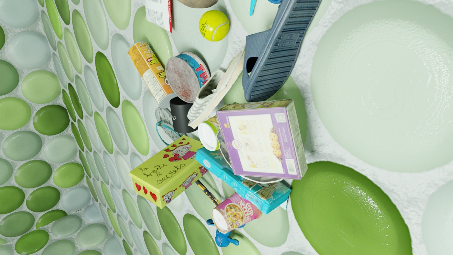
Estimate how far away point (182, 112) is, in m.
0.908
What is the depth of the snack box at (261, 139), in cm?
61.0
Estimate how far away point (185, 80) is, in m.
0.839
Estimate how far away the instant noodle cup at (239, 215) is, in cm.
86.2
